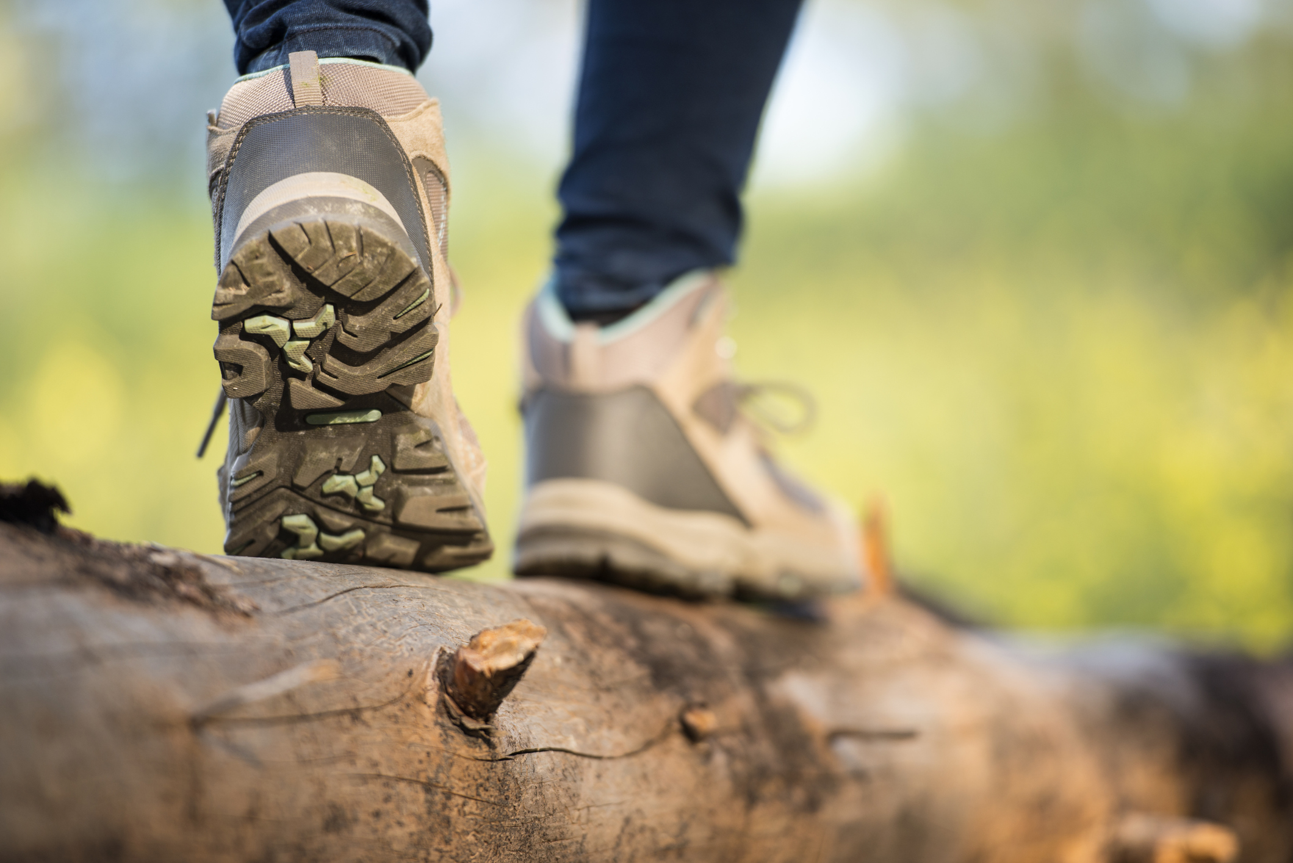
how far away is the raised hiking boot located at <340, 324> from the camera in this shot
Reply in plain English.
Maybe 52.6cm.
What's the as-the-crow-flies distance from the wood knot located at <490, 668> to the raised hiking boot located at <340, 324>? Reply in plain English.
About 15.5cm.
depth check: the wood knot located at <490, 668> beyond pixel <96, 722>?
yes
